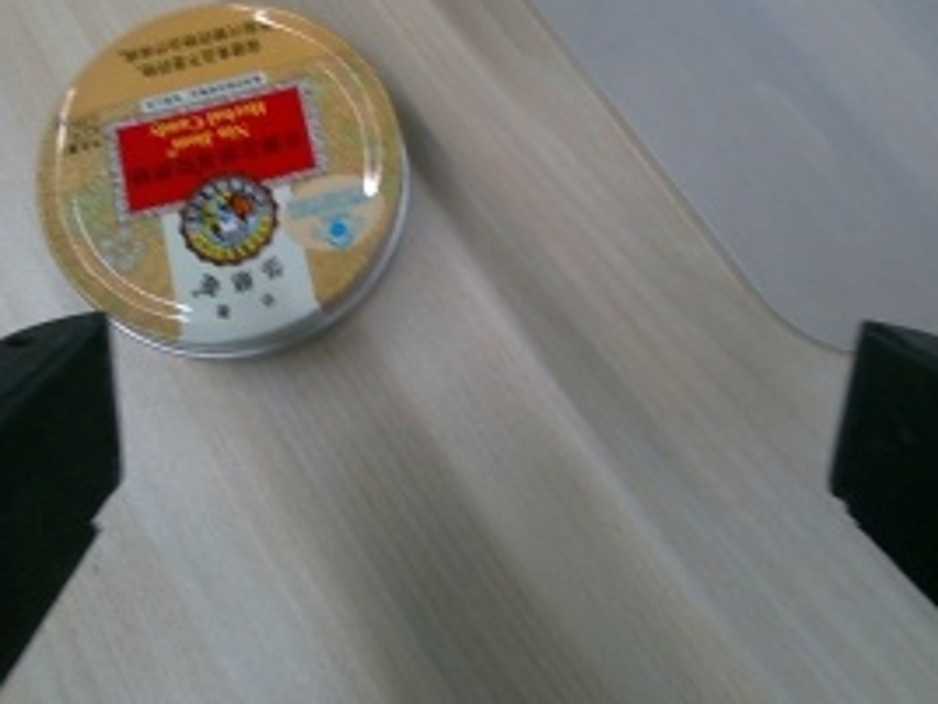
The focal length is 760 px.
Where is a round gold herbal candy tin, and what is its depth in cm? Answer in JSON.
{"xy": [225, 173], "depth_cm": 14.3}
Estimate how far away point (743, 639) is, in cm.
14.3
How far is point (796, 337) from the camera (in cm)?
15.7
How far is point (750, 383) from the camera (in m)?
0.155
